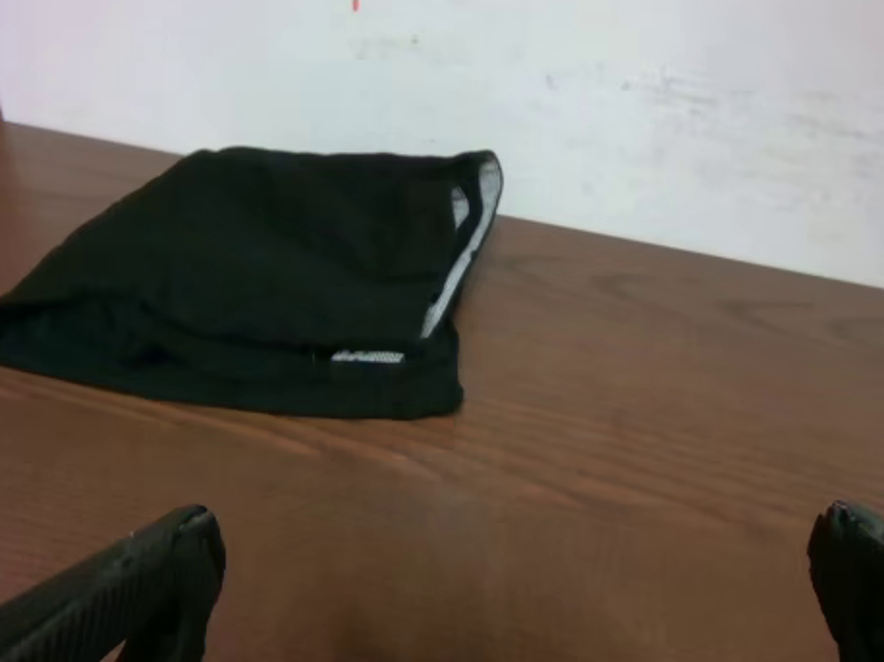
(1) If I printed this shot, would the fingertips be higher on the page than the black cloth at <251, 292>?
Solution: no
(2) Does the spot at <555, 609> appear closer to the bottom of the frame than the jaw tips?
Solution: yes
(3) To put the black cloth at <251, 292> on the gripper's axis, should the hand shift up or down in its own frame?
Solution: down
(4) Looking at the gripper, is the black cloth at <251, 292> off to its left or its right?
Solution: left
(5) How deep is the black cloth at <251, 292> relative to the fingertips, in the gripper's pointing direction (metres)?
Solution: ~0.257 metres
